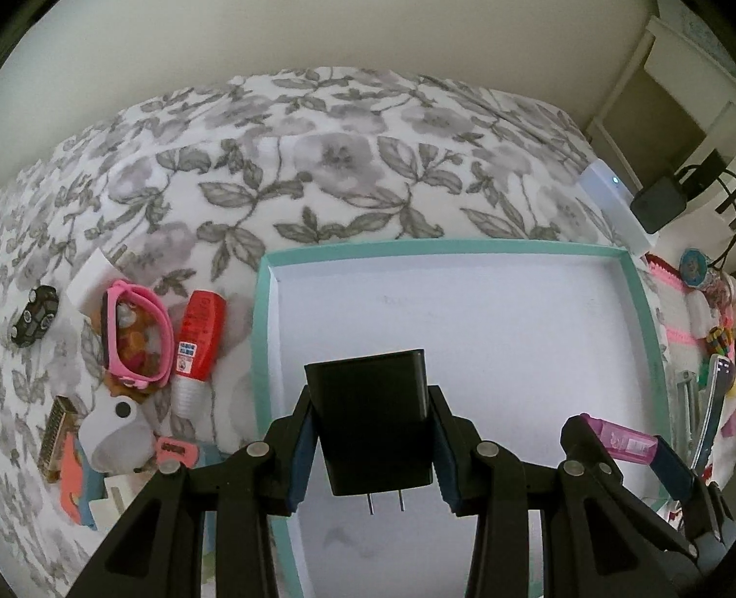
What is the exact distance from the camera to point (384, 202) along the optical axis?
0.699 ft

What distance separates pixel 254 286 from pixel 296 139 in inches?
5.15

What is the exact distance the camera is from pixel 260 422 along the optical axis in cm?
12.5

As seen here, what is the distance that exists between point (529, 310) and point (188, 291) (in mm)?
234

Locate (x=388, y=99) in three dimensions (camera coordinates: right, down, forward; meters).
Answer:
(0.022, -0.217, 0.271)

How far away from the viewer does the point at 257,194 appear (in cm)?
20.8

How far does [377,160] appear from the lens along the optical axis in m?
0.225

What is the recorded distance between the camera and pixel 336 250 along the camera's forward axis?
16.3 cm

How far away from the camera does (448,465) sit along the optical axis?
0.071 metres

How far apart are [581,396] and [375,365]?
0.173 meters

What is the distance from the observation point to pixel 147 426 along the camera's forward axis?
127mm

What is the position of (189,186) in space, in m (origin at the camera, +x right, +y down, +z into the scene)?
(-0.152, -0.098, 0.211)

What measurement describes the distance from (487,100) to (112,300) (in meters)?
0.425

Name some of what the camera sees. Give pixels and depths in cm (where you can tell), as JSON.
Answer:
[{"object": "black plug adapter", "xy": [372, 416], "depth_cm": 9.2}, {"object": "red glue bottle", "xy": [197, 344], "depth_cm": 14.6}, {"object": "teal-rimmed white tray", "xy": [260, 333], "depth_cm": 14.3}, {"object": "comb", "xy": [56, 435]}, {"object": "black toy car", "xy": [34, 316]}]

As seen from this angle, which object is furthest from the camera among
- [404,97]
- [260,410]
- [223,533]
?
[404,97]

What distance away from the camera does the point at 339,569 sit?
4.62 inches

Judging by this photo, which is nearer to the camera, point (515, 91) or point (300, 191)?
point (300, 191)

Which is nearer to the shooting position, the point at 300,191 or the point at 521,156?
the point at 300,191
